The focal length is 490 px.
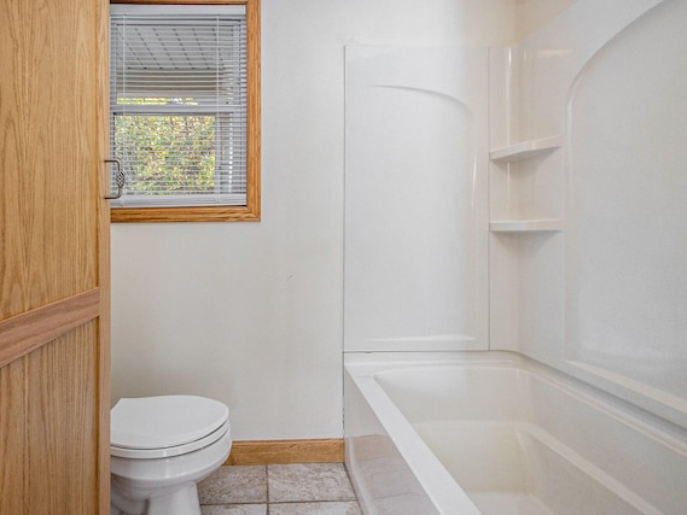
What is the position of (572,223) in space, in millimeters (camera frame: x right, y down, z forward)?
(864, -128, 1858)

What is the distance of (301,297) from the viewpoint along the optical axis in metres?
2.28

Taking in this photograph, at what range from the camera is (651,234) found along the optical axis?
4.82 feet

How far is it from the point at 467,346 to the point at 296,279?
87cm

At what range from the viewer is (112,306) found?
7.17 ft

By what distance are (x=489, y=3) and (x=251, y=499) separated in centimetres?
246

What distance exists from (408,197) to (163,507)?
1.59 m

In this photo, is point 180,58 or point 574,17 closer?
point 574,17

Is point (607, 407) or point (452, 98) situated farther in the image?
point (452, 98)

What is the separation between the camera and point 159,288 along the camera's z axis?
2211 millimetres

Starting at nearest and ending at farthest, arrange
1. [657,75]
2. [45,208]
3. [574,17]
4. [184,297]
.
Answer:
[45,208], [657,75], [574,17], [184,297]

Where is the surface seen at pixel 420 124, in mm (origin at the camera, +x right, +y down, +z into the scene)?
(362, -623, 2301)

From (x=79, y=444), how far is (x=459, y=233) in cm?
179

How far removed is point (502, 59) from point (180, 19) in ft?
4.93

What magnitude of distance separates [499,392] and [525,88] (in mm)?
1378

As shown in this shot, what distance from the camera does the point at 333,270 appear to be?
2.29 m

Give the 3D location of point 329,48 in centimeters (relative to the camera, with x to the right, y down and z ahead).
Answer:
(-7, -97, 226)

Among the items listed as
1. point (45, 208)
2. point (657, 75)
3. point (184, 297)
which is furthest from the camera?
point (184, 297)

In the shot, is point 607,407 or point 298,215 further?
point 298,215

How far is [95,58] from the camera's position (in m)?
1.10

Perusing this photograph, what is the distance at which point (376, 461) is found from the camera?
1.66 m

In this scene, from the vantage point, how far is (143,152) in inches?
87.8

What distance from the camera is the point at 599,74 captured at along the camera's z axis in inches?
67.2
